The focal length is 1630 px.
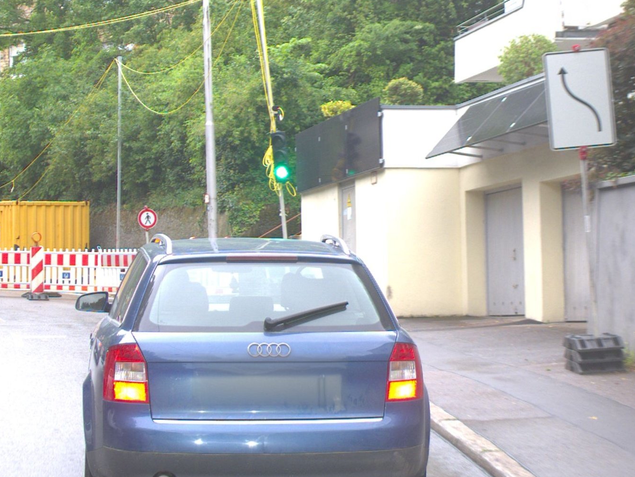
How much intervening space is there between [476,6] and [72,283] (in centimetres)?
1170

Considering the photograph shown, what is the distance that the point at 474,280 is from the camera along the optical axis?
1040 inches

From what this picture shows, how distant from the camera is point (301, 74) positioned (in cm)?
3625

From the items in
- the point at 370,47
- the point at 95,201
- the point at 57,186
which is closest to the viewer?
the point at 370,47

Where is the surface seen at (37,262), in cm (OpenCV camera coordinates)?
(-644, 56, 3732)

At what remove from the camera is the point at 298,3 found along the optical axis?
42530 millimetres

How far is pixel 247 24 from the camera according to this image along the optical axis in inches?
1685

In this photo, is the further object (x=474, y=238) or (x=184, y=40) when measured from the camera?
(x=184, y=40)

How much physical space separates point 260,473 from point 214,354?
56 cm

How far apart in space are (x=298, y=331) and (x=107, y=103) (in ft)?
123

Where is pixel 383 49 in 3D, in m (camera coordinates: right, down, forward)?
(1.54, -4.40, 38.08)

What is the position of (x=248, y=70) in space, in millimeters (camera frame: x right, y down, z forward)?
(-1647, -3992, 38828)

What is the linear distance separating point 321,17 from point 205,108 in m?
3.93

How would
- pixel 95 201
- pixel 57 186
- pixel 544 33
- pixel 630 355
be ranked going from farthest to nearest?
pixel 57 186 → pixel 95 201 → pixel 544 33 → pixel 630 355

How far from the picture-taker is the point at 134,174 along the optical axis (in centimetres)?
4243

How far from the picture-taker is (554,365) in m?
16.7

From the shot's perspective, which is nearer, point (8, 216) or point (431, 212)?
point (431, 212)

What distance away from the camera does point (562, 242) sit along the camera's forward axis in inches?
921

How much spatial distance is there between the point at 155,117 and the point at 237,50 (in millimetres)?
2791

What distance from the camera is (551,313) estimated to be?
23.5 meters

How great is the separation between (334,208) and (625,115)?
50.2 feet

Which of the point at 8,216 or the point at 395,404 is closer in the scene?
the point at 395,404

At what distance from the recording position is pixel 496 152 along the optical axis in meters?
25.5
